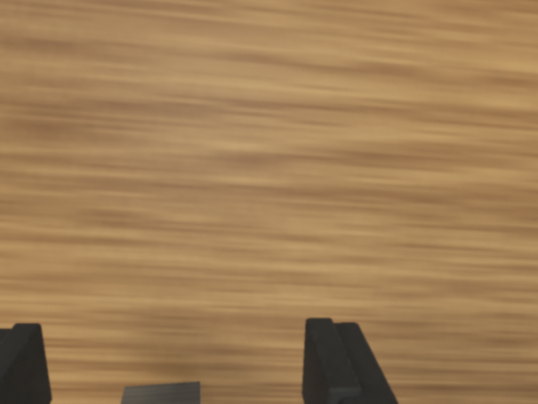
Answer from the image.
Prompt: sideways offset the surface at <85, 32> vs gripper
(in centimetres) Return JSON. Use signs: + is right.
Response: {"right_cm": -2.6}

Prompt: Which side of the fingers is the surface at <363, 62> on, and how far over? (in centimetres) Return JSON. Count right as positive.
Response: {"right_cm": 5.3}

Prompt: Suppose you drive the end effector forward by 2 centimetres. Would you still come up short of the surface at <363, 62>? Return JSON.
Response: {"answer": true}

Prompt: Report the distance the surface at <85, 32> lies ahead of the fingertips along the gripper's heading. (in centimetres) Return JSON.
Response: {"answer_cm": 3.7}

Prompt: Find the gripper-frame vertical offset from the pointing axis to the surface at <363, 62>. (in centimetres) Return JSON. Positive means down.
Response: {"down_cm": -6.8}

